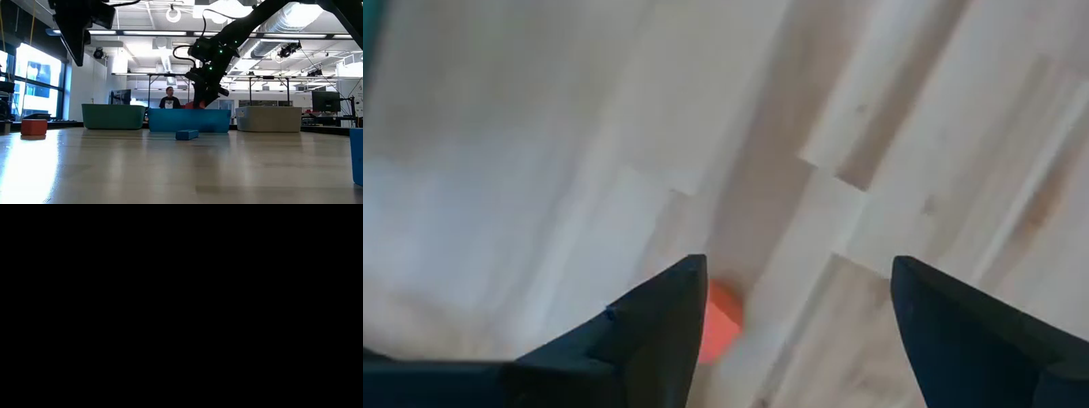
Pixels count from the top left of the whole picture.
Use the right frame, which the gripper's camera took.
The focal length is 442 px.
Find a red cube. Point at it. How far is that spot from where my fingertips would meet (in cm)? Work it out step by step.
Where the fingertips would meet: pixel (807, 278), depth ≈ 11.0 cm
Red cube: pixel (721, 320), depth ≈ 23.6 cm
Forward = object depth - fingertip depth = 23.6 - 11.0 = 12.6 cm
Right of the fingertips ≈ -3.5 cm
Down from the fingertips ≈ 4.5 cm
Straight-line distance = √(forward² + right² + down²) = √(12.6² + (-3.5)² + 4.5²) = 13.8 cm
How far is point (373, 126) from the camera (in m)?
0.24
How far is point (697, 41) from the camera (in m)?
0.24
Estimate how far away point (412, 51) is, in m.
0.24
